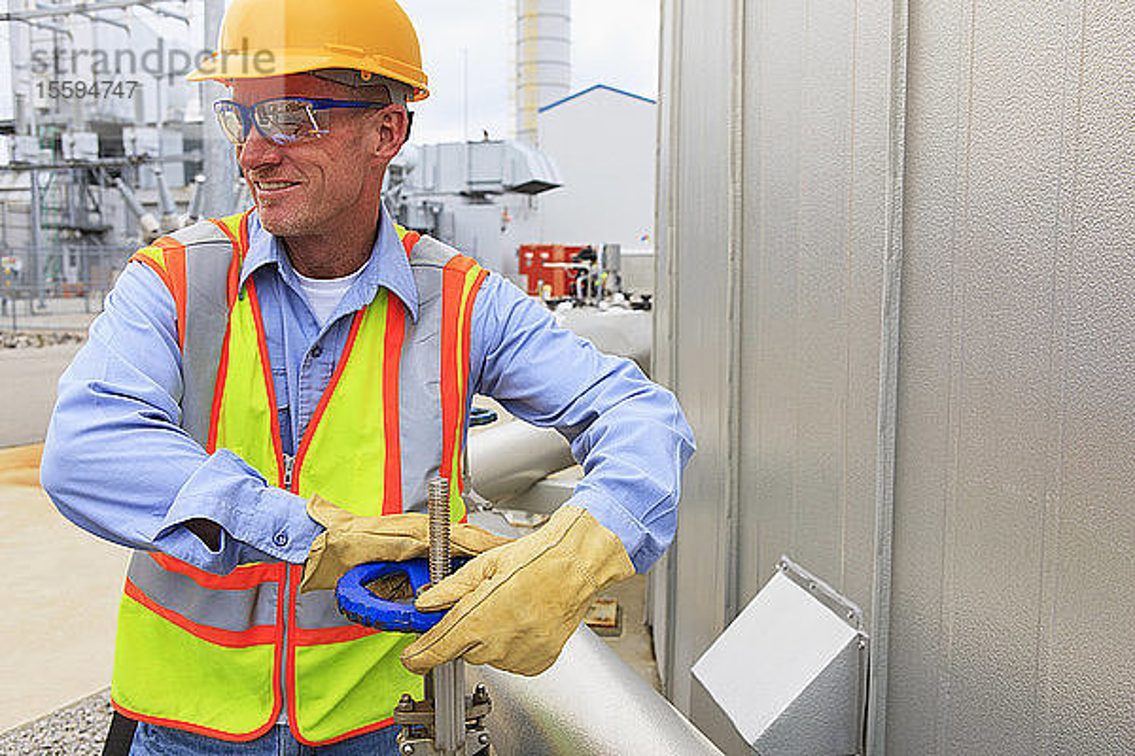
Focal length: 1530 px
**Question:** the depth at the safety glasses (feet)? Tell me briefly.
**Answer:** About 5.5 feet from the camera.

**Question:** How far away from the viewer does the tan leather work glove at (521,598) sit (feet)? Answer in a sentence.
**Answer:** It's roughly 4.6 feet from the lens.

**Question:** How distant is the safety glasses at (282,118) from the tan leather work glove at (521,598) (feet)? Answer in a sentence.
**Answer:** The distance is about 2.1 feet.

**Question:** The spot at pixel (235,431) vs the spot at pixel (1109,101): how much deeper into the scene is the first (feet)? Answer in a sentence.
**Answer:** Depth difference is 1.2 feet.

